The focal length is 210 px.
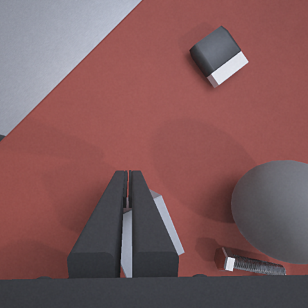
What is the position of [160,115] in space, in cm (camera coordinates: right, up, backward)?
(0.4, 3.1, -16.7)

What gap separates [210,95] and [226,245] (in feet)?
0.405

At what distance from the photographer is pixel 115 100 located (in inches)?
6.24

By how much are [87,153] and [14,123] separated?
693mm

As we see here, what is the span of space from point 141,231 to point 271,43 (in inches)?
8.31

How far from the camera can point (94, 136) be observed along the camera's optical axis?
0.153 metres

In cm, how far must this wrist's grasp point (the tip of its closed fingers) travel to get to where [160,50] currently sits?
10.3

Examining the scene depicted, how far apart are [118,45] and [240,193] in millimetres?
141

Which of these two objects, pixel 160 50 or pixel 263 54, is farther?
pixel 263 54

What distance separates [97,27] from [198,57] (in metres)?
0.763

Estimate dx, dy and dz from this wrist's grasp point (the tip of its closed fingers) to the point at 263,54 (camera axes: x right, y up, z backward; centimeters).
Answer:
(11.3, 10.1, -5.4)

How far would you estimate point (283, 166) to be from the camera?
0.139m

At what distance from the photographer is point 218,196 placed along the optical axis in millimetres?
176

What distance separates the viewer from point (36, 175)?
0.142 meters

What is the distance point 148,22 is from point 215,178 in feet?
0.447

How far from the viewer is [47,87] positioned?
2.345 feet

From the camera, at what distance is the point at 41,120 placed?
0.473 ft

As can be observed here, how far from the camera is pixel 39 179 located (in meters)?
0.142

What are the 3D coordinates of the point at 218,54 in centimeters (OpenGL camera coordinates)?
(4.9, 7.8, -17.0)

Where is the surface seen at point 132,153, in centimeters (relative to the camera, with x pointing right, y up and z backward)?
(-1.7, 0.1, -16.0)

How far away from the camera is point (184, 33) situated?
176 mm
